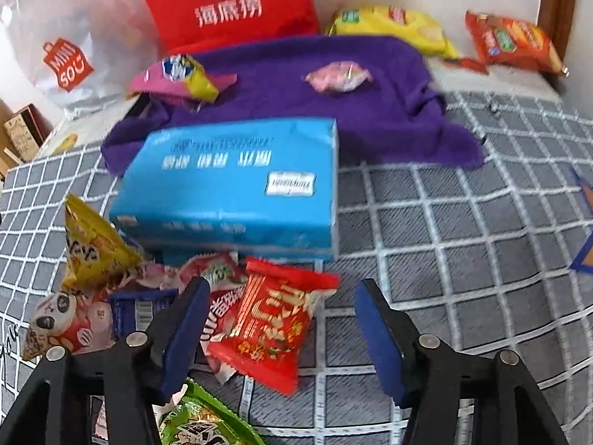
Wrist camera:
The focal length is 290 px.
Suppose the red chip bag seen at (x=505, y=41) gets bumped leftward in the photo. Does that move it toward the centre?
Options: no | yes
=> yes
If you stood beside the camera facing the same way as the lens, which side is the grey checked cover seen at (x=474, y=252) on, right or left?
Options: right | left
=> right
